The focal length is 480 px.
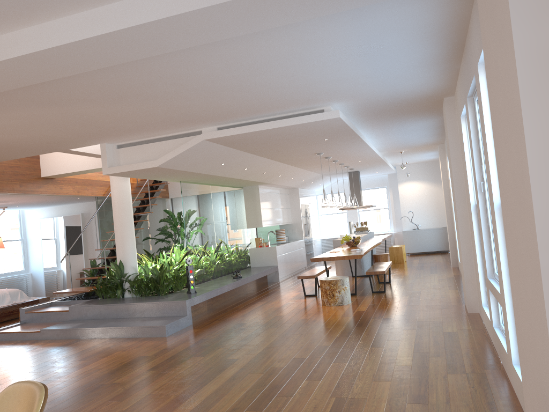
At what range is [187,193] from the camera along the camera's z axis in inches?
341

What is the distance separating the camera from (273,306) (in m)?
7.81

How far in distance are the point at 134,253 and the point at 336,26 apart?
5820 millimetres

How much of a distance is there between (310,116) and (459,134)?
1861mm

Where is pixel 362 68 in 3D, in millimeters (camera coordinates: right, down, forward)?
(821, -1283, 4454)

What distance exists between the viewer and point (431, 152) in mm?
11755

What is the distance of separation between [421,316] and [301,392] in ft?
8.99

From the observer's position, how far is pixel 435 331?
5203mm

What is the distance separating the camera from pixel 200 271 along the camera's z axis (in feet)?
28.9

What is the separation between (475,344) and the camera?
4563 mm

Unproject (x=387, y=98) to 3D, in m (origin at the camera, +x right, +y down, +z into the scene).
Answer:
(1.36, -1.29, 5.72)

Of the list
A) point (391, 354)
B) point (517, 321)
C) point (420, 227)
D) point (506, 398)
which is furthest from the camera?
point (420, 227)

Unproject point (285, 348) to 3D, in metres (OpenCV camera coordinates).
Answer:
(0.12, 1.53, 5.11)

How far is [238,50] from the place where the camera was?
144 inches

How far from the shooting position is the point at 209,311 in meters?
7.85

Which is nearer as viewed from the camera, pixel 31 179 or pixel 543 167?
pixel 543 167

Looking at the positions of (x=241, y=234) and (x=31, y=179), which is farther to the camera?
(x=241, y=234)

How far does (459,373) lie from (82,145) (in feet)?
18.2

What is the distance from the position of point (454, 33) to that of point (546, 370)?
9.81 ft

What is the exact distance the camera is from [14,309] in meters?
9.16

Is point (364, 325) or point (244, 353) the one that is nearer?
point (244, 353)

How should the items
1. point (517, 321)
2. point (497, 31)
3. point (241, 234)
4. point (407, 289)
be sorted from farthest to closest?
1. point (241, 234)
2. point (407, 289)
3. point (517, 321)
4. point (497, 31)

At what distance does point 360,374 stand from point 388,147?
22.6ft
